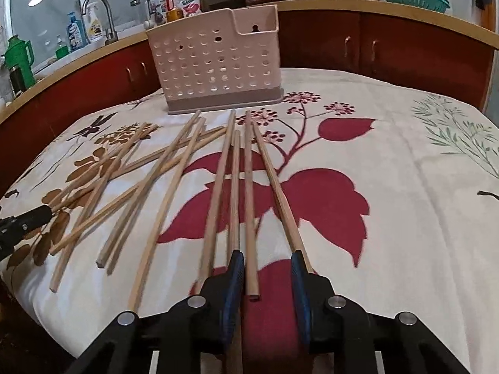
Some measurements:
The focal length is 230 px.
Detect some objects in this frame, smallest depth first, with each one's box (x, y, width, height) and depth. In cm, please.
wooden chopstick: [244, 110, 16, 191]; 12.3 cm
wooden chopstick: [193, 110, 42, 184]; 13.8 cm
wooden chopstick: [253, 122, 60, 150]; 14.2 cm
wooden chopstick: [227, 130, 13, 129]; 14.9 cm
wooden chopstick: [50, 128, 175, 127]; 18.4 cm
wooden chopstick: [96, 110, 105, 158]; 20.1 cm
wooden chopstick: [52, 127, 173, 87]; 26.2 cm
pink plastic basket: [147, 5, 136, 109]; 26.8 cm

